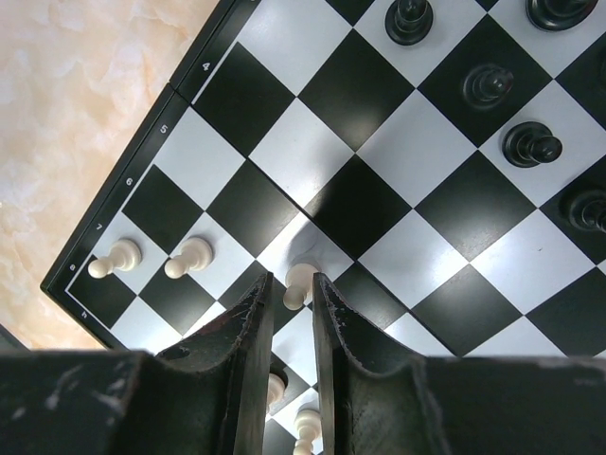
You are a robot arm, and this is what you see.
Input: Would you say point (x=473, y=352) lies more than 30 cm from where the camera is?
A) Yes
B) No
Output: B
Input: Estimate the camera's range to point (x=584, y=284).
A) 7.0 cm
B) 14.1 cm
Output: B
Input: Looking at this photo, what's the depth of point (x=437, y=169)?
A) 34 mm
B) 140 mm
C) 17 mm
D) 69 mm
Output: B
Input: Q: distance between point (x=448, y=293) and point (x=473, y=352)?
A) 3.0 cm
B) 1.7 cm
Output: A
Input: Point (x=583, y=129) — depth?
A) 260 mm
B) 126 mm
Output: B
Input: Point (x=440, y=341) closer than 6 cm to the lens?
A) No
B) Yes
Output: A
